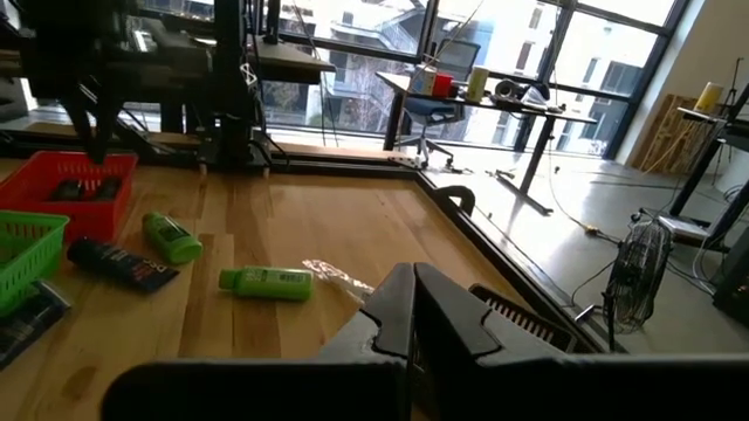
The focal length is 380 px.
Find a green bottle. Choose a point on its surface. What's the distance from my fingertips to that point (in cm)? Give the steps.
Where the fingertips would meet: at (419, 274), depth ~ 10.9 cm
Green bottle: at (178, 246), depth ~ 42.4 cm
Forward = object depth - fingertip depth = 42.4 - 10.9 = 31.5 cm
Right of the fingertips ~ -24.1 cm
Down from the fingertips ~ 2.3 cm
Distance = sqrt(forward**2 + right**2 + down**2) = sqrt(31.5**2 + (-24.1)**2 + 2.3**2) = 39.7 cm
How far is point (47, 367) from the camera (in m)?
0.29
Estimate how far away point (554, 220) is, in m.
3.05
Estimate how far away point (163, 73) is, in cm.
32.8
